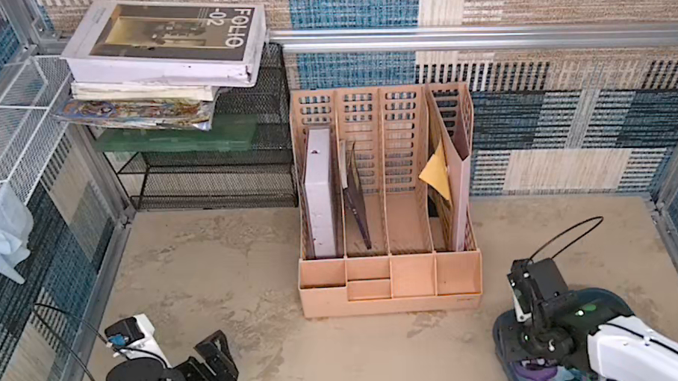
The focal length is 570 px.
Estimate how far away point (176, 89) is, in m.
0.836
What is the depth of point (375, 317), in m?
1.050
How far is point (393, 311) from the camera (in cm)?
103.9
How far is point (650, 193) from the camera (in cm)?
127.4
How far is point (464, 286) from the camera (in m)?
1.046
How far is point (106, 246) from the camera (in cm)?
122.7
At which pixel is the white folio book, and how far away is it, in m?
(115, 42), 0.849 m
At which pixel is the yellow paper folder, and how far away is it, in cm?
(434, 175), 91.2 cm
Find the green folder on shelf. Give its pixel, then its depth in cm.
(226, 134), 103.2 cm
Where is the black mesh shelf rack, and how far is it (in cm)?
(260, 176), 122.8 cm
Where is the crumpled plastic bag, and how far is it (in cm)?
(2, 241), 67.3 cm
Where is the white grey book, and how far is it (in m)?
(319, 181), 0.970 m
